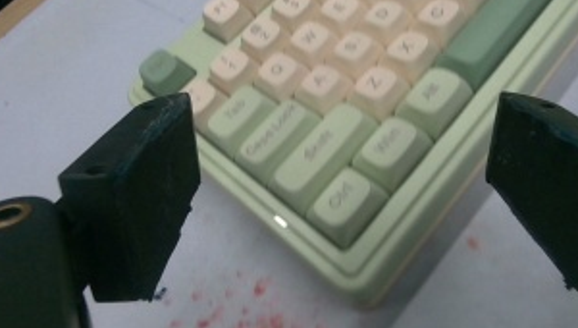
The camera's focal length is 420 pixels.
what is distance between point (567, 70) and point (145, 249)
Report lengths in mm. 160 millimeters
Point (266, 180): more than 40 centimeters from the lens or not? no
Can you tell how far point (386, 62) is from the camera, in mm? 150 millimeters
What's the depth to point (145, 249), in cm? 8.1 centimeters
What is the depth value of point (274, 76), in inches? 6.4 inches
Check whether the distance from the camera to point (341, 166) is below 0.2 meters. yes
